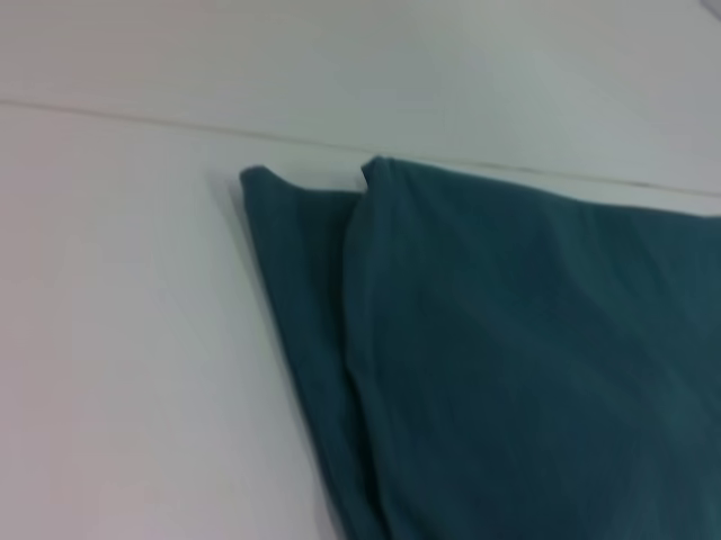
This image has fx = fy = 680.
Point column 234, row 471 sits 8.6in from the camera.
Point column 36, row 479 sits 7.6in from the camera.
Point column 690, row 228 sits 16.2in from the camera.
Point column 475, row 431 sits 10.0in from the camera.
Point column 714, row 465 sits 11.5in from the camera.
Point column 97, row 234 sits 10.2in from the camera.
